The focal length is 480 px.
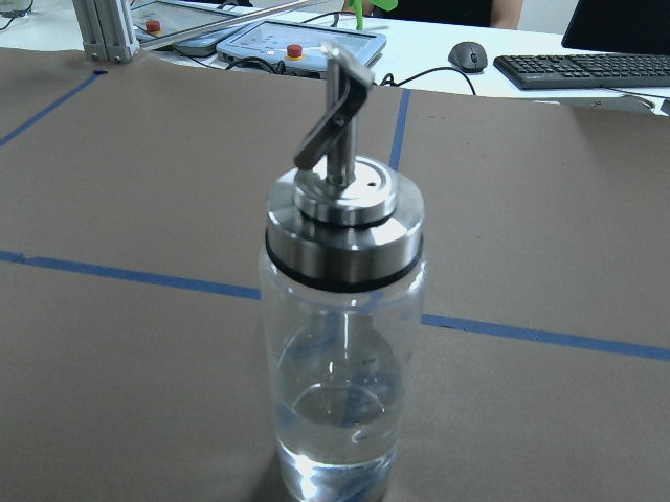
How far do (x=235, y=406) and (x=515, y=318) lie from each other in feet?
0.654

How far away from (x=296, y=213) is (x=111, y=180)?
0.366 metres

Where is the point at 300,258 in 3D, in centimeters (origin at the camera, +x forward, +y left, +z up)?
(14.5, 1.1, -0.3)

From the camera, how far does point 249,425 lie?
271 millimetres

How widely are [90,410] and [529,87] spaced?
901mm

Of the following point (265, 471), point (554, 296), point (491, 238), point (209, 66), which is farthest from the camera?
point (209, 66)

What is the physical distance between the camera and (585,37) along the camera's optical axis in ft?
2.170

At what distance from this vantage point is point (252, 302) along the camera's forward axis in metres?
0.342

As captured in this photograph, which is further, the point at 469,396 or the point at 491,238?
the point at 491,238

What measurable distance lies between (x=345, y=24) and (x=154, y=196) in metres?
0.874

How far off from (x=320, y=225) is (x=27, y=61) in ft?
2.321

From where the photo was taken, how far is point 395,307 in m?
0.157

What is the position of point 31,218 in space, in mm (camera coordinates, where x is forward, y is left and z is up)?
(404, 254, 26)

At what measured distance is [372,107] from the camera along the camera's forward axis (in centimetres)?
59.2

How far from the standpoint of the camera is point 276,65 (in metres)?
0.889

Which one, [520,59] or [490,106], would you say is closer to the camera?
[490,106]

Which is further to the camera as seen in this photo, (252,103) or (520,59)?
(520,59)

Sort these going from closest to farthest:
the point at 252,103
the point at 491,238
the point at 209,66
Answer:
the point at 491,238 < the point at 252,103 < the point at 209,66

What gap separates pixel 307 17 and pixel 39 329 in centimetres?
103.6

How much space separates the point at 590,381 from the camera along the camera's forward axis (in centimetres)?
30.4

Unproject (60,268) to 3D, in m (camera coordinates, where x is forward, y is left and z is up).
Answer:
(0.360, 0.206, -0.014)

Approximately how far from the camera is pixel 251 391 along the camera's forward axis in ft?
0.944

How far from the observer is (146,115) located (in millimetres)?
551
